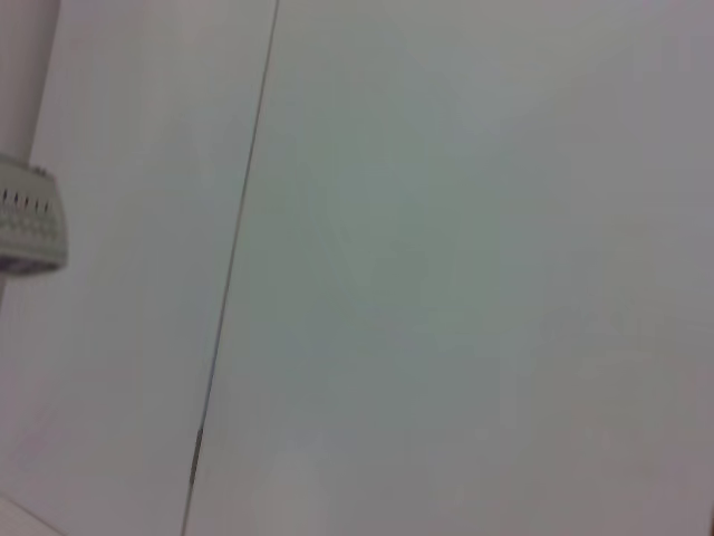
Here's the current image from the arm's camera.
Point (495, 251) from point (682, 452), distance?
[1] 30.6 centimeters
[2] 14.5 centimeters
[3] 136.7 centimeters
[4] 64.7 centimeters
2
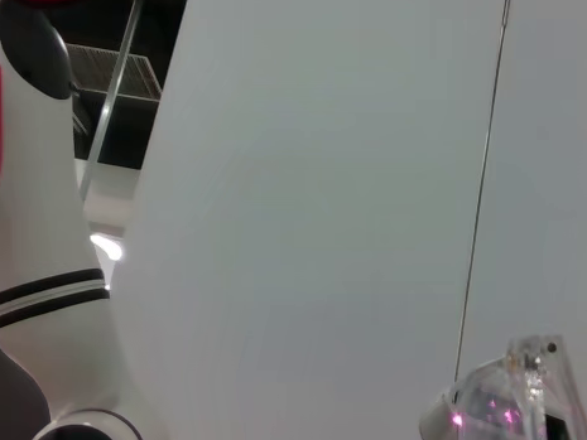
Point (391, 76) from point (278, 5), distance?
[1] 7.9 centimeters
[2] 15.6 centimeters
2
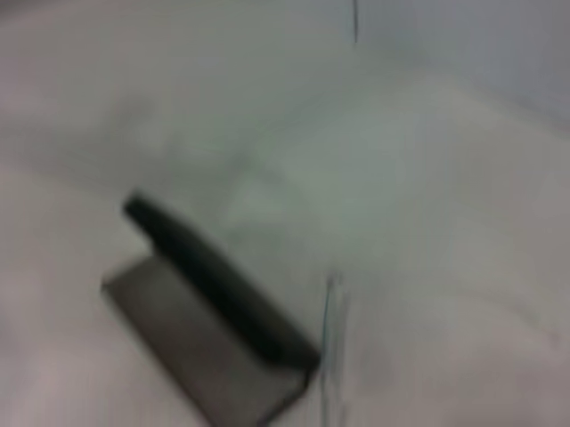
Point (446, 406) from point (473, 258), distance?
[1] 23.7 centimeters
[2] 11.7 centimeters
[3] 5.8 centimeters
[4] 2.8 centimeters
2
